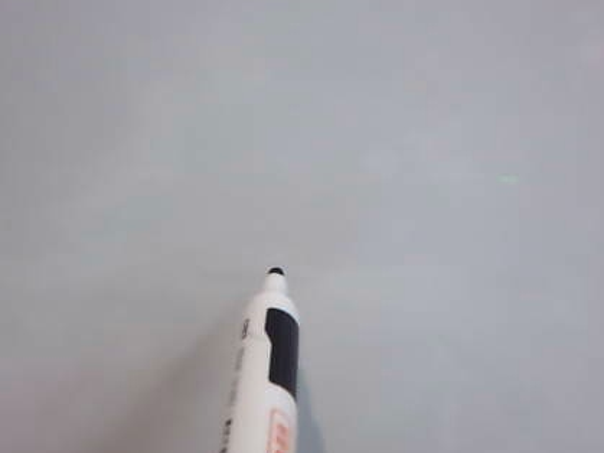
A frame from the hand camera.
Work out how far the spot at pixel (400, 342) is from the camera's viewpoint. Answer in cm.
I'd say 25.0cm.

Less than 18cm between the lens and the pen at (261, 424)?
Yes

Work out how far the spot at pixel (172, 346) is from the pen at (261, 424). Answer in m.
Somewhere around 0.164m.

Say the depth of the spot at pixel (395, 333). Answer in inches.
Roughly 9.9in.

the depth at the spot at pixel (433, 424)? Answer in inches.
9.7in.

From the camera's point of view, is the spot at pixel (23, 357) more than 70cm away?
No

